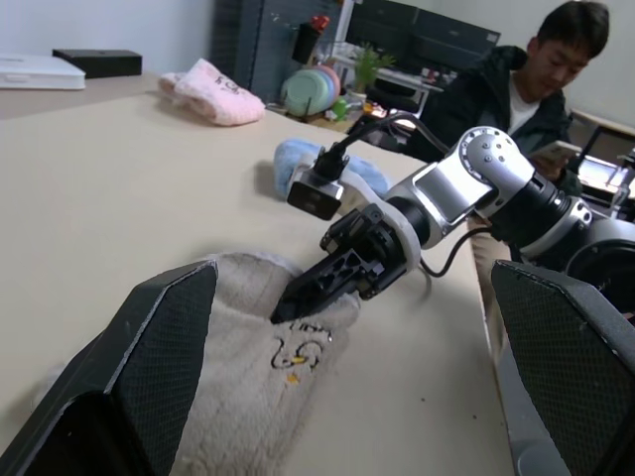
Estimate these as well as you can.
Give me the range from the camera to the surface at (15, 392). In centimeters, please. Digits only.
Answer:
19.1
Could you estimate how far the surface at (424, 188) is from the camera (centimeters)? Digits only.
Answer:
30.5
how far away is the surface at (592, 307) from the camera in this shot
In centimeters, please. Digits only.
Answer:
6.9
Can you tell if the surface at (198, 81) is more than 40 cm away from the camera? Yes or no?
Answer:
yes
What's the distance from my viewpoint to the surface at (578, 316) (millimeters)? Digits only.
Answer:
69
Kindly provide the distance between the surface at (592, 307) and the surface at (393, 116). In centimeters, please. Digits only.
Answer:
25.8
